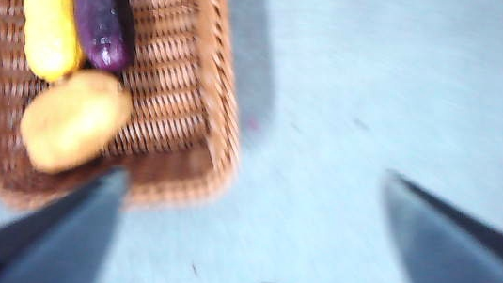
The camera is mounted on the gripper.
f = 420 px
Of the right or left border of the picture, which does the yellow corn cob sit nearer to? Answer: left
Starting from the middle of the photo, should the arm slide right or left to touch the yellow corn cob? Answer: left
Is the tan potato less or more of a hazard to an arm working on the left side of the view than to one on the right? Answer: more
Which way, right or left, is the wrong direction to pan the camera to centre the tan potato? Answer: right
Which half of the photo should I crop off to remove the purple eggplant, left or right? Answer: left
